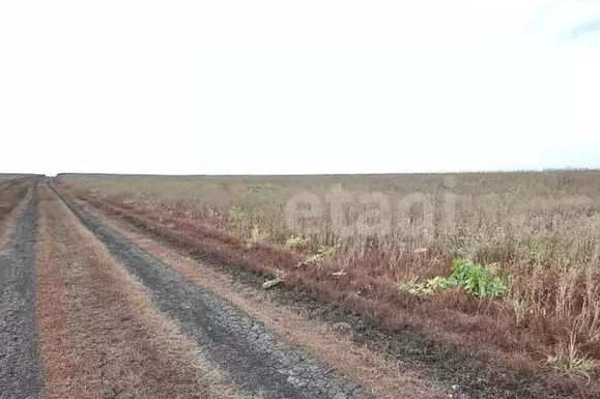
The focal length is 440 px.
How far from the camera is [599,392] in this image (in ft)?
11.2

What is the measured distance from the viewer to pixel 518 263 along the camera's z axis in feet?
23.6

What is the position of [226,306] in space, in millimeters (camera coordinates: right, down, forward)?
(-1073, 1684, 7031)

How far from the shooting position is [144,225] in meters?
16.8

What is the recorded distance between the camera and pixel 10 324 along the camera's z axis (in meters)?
6.92

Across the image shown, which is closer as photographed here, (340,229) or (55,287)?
(55,287)

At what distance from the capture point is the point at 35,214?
894 inches

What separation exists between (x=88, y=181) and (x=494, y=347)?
72.5 m

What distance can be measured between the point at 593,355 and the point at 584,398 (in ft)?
3.13

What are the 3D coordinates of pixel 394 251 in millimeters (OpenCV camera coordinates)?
(2076, 1135, 9135)

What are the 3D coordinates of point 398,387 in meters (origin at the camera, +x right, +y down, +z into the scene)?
(0.98, 1.84, 4.09)

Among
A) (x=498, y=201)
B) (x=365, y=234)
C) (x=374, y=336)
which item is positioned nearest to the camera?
(x=374, y=336)

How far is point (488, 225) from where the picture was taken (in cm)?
928

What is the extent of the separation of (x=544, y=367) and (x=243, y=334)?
12.0ft

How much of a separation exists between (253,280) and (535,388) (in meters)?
5.63

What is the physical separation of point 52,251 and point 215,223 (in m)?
5.31

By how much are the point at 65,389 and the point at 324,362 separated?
2.56 m

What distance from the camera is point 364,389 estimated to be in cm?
413

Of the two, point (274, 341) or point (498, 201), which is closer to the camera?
point (274, 341)

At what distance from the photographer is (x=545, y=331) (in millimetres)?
4775

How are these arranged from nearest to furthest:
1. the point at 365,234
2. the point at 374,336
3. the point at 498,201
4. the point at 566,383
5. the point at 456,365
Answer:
the point at 566,383 < the point at 456,365 < the point at 374,336 < the point at 365,234 < the point at 498,201

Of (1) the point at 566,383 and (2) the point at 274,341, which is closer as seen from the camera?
(1) the point at 566,383

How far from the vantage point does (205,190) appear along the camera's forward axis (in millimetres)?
28611
